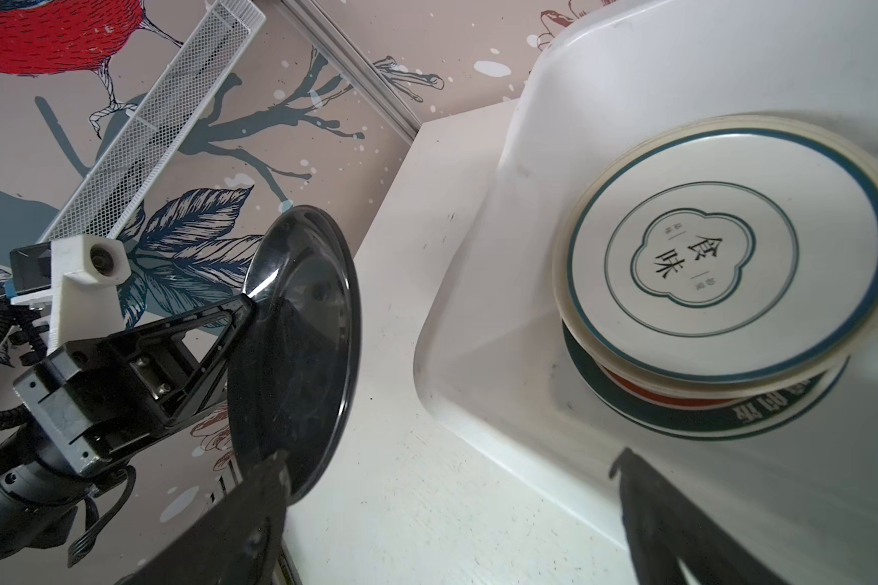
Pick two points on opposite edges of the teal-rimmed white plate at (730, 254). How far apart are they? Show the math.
Actual size ≈ 19.2 cm
Edges: (699, 123), (761, 393)
Size in the image = √((761 - 699)² + (393 - 123)²) = 277 px
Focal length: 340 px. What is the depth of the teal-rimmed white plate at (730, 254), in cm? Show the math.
Depth = focal length × actual size / size in the image = 340 × 19.2 / 277 = 23.6 cm
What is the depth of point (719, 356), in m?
0.213
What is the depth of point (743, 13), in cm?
21.7
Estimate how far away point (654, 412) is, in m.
0.238
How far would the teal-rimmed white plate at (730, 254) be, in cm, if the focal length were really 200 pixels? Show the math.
Depth = focal length × actual size / size in the image = 200 × 19.2 / 277 = 13.9 cm
